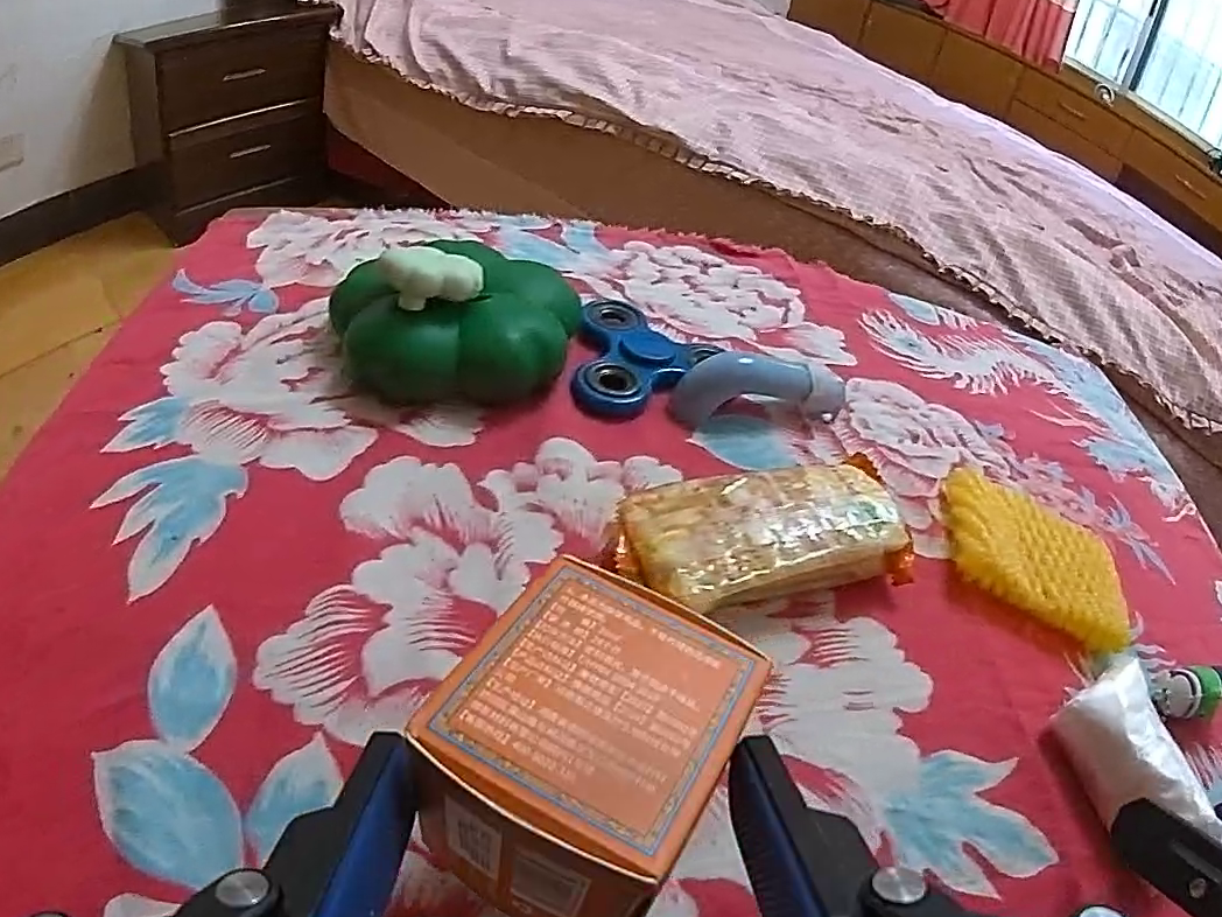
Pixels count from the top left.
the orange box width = 4.5 cm
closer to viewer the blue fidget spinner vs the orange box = the orange box
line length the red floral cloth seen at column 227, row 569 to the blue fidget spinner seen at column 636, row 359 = 16.5 cm
